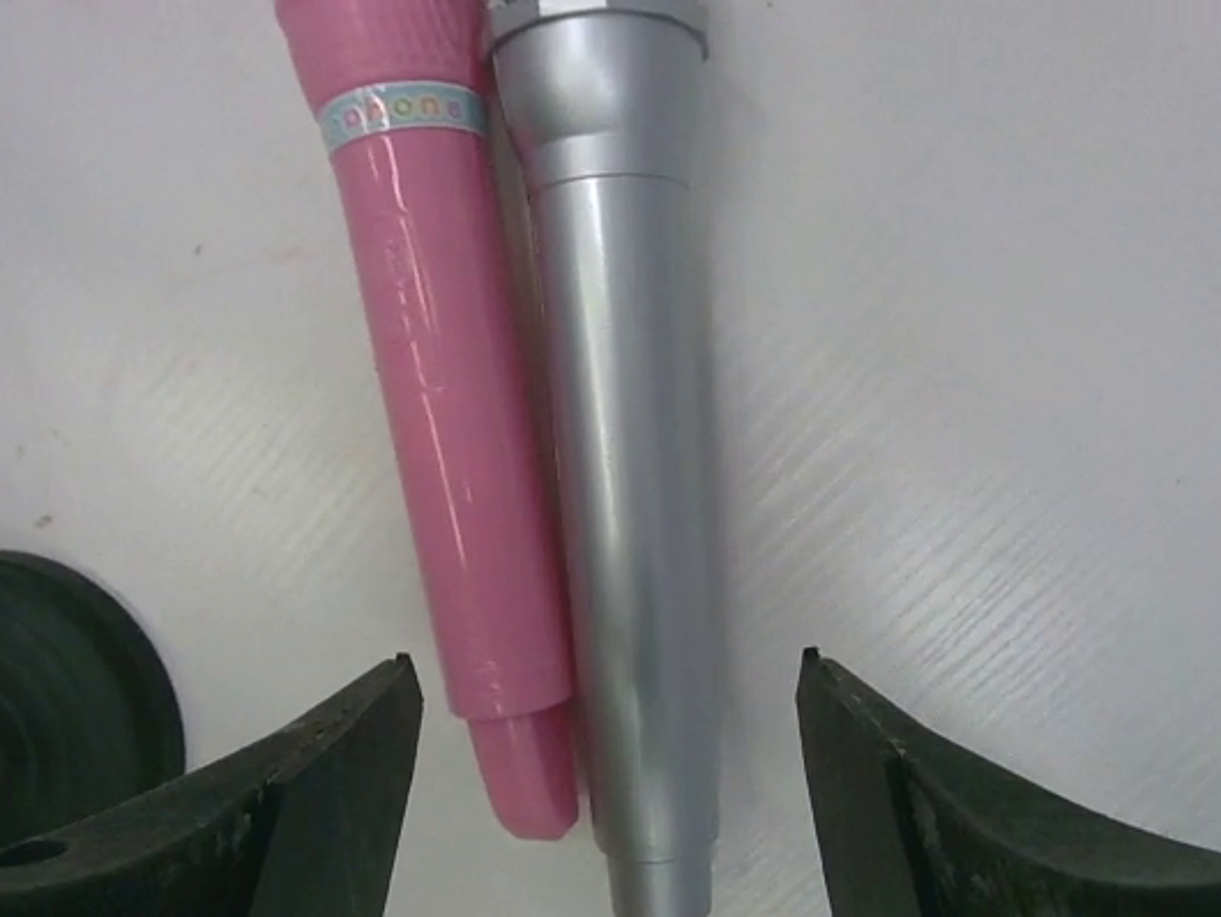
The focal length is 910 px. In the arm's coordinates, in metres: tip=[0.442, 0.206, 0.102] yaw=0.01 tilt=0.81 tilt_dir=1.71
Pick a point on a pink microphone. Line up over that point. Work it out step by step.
Pink microphone: at (395, 81)
Spot straight below the gripper: (647, 630)
Error right in the picture ≈ -0.051 m
Error up in the picture ≈ 0.117 m
Picture right, in the arm's axes = (cos(yaw), sin(yaw)) = (cos(0.01), sin(0.01)) = (1.000, 0.010)
Picture up, in the arm's axes = (-sin(yaw), cos(yaw)) = (-0.010, 1.000)
Move = error right · picture right + error up · picture up = -0.051 · (1.000, 0.010) + 0.117 · (-0.010, 1.000) = (-0.052, 0.116) m
Goal = tip + move = (0.442, 0.206) + (-0.052, 0.116) = (0.390, 0.322) m
Distance to move = √((-0.052)² + 0.116²) = 0.127 m
Lined up before the move (within 0.02 m)? 0.127 ≥ 0.02, so no
